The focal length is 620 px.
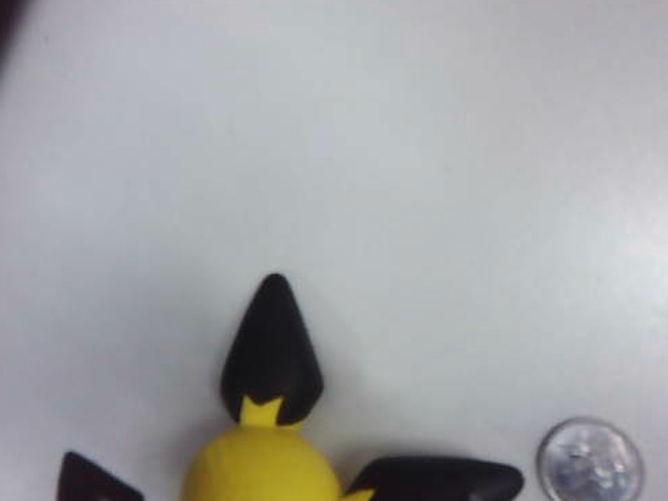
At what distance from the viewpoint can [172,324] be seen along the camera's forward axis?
0.439 ft

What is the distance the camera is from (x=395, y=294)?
12.5 centimetres

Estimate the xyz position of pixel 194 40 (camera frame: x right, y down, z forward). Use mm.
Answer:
(-31, -48, 142)

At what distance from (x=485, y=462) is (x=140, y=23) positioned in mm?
121

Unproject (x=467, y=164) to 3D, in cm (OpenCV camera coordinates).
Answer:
(2.7, -1.8, 12.6)

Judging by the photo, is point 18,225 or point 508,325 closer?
point 508,325

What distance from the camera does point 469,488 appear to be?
107 mm

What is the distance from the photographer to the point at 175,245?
5.37 inches

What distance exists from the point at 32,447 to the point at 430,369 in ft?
0.29

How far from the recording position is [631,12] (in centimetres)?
12.3

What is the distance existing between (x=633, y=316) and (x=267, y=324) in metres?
0.07

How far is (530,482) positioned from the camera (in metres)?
0.12

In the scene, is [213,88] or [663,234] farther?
[213,88]

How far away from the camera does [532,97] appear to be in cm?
12.5

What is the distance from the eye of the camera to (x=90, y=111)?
145 mm

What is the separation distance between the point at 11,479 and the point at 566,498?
0.12 metres

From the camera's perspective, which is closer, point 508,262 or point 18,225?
point 508,262

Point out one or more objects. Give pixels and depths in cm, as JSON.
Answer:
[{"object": "silver coin", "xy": [593, 468], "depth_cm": 11.3}]
